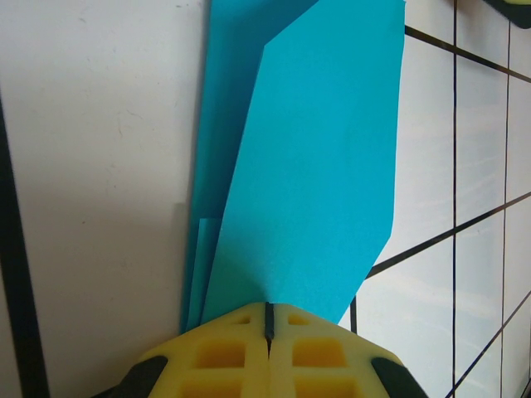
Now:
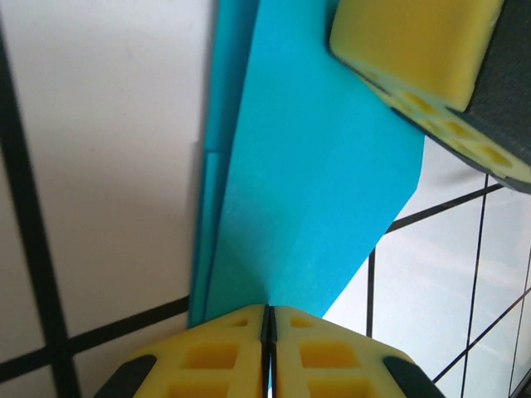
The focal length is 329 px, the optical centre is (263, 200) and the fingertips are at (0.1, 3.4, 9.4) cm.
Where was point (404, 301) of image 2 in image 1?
[389, 340]
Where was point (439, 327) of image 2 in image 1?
[425, 363]
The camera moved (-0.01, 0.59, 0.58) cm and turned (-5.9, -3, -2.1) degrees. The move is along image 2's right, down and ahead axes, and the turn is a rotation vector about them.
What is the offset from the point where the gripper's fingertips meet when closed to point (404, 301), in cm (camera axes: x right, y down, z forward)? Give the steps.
Match in image 1: (389, 340)
Lens distortion: small
With the camera's turn undone = (389, 340) rotated by (5.9, 3, 2.1) degrees = (399, 309)
Disparity in y = 309 − 301 = 8 px, too small to triangulate
Estimated depth ≈ 14.3 cm
Right of the camera = (x − centre x) × depth ÷ focal length = (404 − 263) × 14.3 ÷ 329 = 6.1 cm
Down from the camera = (y − centre y) × depth ÷ focal length = (301 − 200) × 14.3 ÷ 329 = 4.4 cm
From the fingertips = (right, down, depth) − fingertips = (6.1, 4.4, 14.3) − (0.1, 3.4, 9.4) = (6.0, 1.0, 4.9) cm
Is that point where the fingertips would close? no
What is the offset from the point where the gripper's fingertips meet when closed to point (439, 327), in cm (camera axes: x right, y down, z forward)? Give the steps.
Match in image 1: (425, 363)
Lens distortion: small
With the camera's turn undone = (425, 363) rotated by (5.9, 3, 2.1) degrees = (434, 332)
Disparity in x = 434 − 439 = -5 px, too small to triangulate
Estimated depth ≈ 17.0 cm
Right of the camera = (x − centre x) × depth ÷ focal length = (439 − 263) × 17.0 ÷ 329 = 9.1 cm
Down from the camera = (y − centre y) × depth ÷ focal length = (327 − 200) × 17.0 ÷ 329 = 6.6 cm
From the fingertips = (right, down, depth) − fingertips = (9.1, 6.6, 17.0) − (0.1, 3.4, 9.4) = (9.0, 3.2, 7.6) cm
Is that point where the fingertips would close? no
